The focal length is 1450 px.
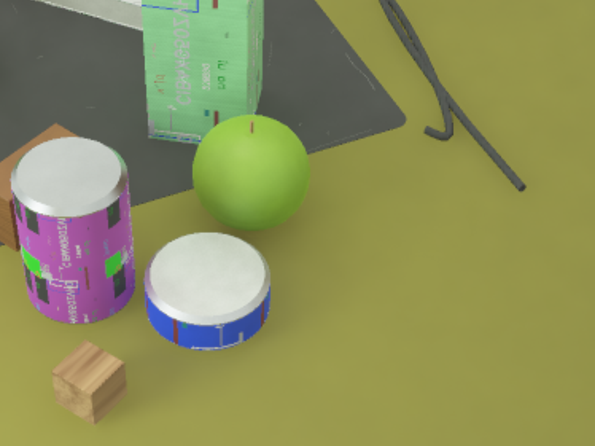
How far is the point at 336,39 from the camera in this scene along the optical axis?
121.7 centimetres

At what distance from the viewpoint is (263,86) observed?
1169 millimetres

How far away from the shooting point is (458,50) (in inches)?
47.75

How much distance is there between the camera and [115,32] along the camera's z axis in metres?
1.212

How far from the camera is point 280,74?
1182mm

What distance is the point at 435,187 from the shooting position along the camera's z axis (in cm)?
109.4

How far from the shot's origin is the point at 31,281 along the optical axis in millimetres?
971

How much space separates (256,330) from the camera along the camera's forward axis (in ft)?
3.211

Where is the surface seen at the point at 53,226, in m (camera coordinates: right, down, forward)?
(-0.153, 0.003, 0.916)

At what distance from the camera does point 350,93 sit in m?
1.168

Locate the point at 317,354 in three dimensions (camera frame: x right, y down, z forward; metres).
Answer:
(0.013, 0.089, 0.974)
